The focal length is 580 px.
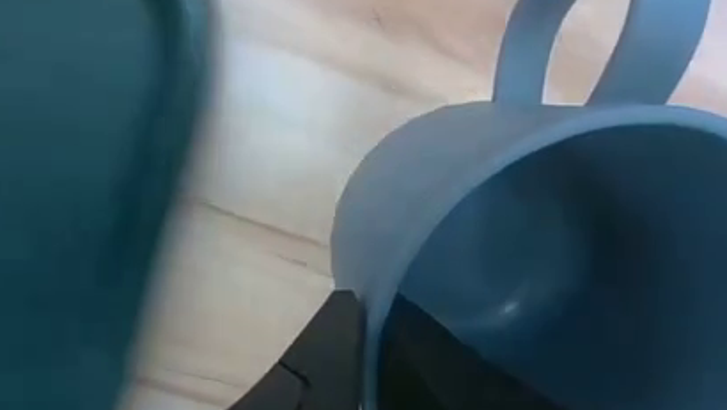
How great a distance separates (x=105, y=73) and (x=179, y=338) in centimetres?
10.0

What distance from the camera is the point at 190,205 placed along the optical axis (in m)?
0.208

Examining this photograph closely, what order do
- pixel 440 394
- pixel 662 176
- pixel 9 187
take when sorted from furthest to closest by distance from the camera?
pixel 9 187 > pixel 662 176 > pixel 440 394

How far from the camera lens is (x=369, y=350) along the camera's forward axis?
0.300 ft

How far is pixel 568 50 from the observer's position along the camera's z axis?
0.755 ft

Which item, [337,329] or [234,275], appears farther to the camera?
[234,275]

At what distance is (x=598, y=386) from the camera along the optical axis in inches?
5.71

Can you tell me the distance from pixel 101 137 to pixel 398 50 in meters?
0.112

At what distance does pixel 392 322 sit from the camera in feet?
0.298

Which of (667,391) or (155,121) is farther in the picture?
(155,121)

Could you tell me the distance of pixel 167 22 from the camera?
194 millimetres

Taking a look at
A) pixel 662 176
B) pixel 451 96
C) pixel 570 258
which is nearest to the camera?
pixel 662 176

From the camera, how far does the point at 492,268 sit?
6.55 inches

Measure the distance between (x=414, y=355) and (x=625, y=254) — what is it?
95 mm

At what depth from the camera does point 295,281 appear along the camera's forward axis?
0.221 meters

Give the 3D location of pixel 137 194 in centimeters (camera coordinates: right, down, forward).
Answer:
(-8.0, -0.4, 19.8)

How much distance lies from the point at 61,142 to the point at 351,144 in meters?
0.105

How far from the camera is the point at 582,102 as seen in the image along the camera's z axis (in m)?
0.234

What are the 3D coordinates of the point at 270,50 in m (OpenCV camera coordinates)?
(-0.034, -0.056, 0.209)

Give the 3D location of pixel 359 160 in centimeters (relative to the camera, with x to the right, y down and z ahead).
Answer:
(-0.2, -1.7, 22.1)

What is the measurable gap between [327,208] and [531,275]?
83mm

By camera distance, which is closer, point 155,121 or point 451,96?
point 155,121

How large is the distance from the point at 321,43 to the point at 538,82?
0.290ft
